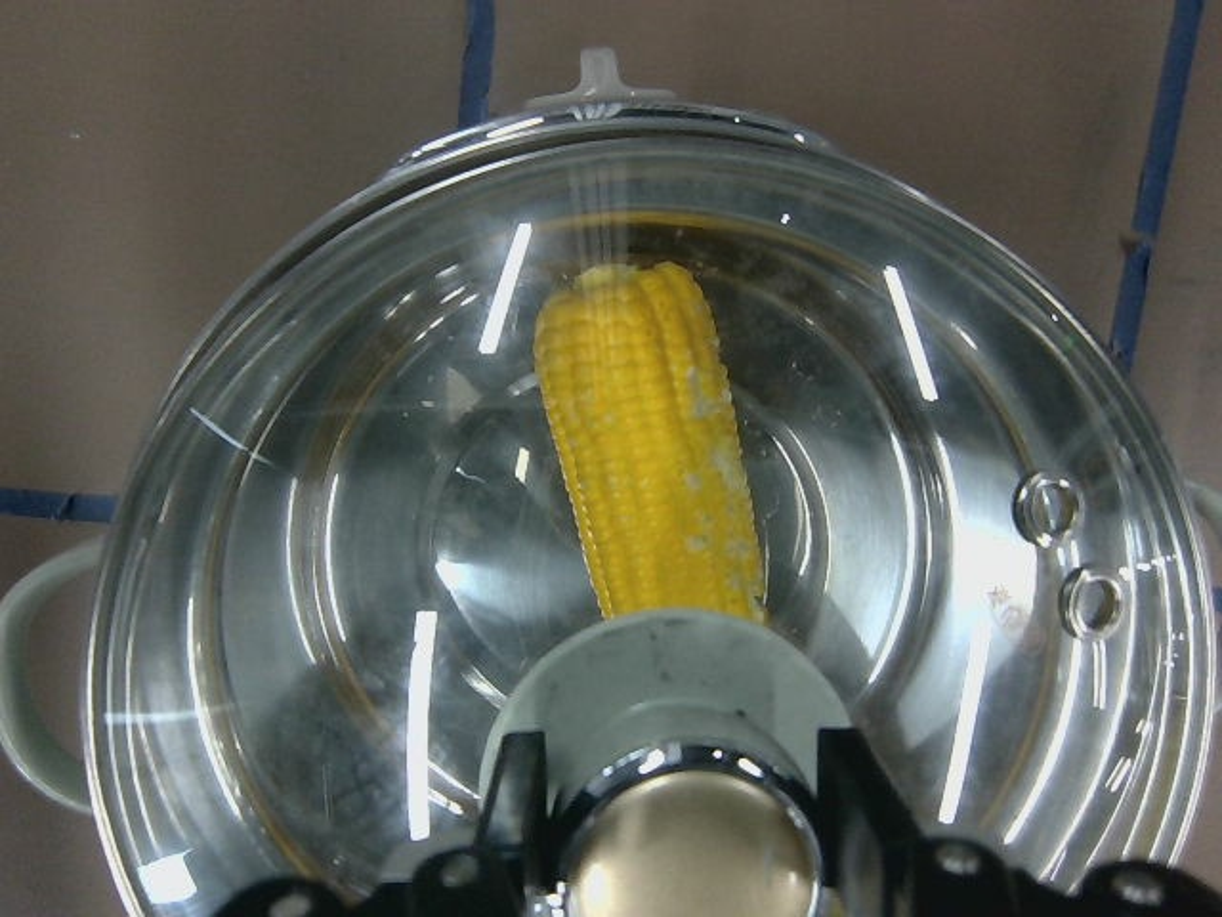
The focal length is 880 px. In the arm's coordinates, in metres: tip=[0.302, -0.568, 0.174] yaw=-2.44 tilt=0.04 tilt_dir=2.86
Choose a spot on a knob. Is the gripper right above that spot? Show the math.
Knob: pixel (690, 853)
Where the gripper would land: (682, 784)
Error right in the picture ~ -0.002 m
Error up in the picture ~ 0.003 m
Picture right, in the arm's axes = (cos(yaw), sin(yaw)) = (cos(-2.44), sin(-2.44)) = (-0.764, -0.645)
Picture up, in the arm's axes = (-sin(yaw), cos(yaw)) = (0.645, -0.764)
Move = error right * picture right + error up * picture up = -0.002 * (-0.764, -0.645) + 0.003 * (0.645, -0.764) = (0.003, -0.001) m
Target = tip + move = (0.302, -0.568) + (0.003, -0.001) = (0.305, -0.569) m
Length of the move = sqrt(0.003**2 + (-0.001)**2) = 0.003 m
Lined up (within 0.02 m)? 0.003 < 0.02, so yes
